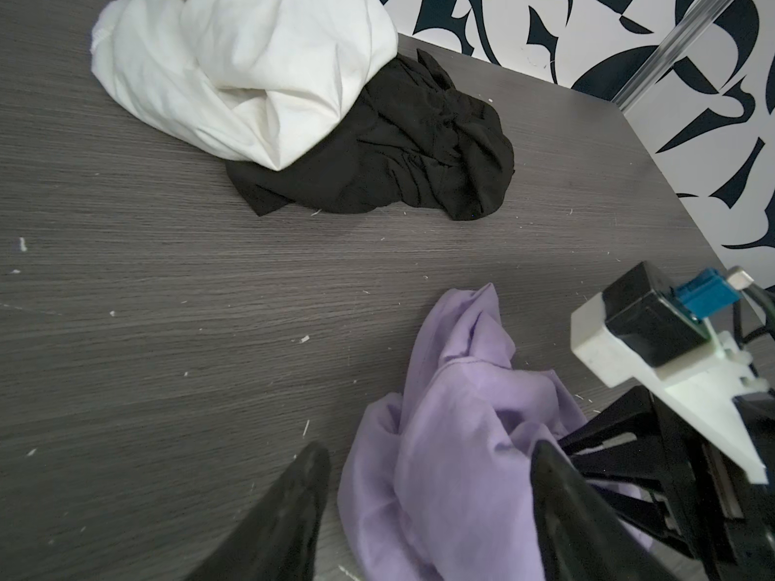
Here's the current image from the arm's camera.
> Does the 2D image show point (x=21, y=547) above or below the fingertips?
In the 2D image, point (x=21, y=547) is below the fingertips.
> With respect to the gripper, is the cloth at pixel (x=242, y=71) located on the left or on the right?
Confirmed: left.
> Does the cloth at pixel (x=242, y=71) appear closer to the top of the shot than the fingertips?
Yes.
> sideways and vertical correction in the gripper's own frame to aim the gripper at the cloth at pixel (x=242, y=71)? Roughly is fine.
It's 13 centimetres left and 10 centimetres up in the gripper's frame.
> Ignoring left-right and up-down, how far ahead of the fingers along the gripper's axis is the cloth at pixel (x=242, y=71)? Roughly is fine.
22 centimetres along the approach axis.
